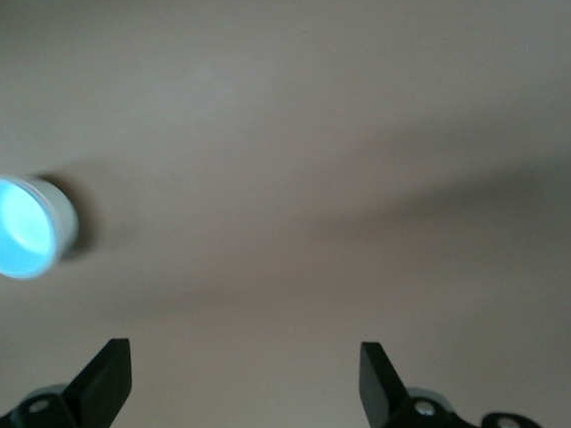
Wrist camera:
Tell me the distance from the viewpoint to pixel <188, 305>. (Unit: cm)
50 cm.
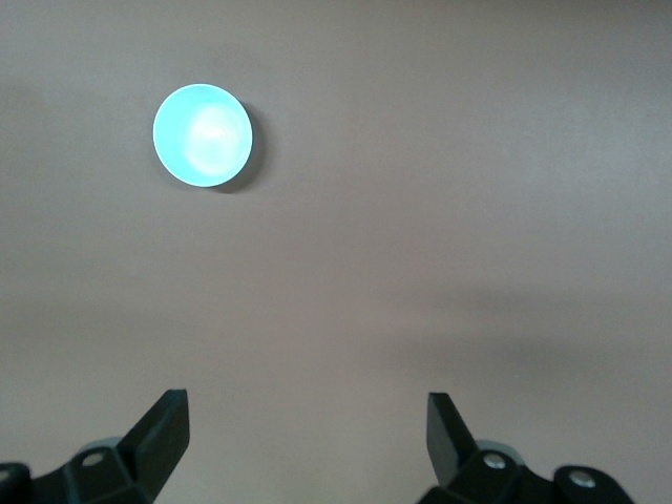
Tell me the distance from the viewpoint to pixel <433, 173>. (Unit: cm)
53 cm.
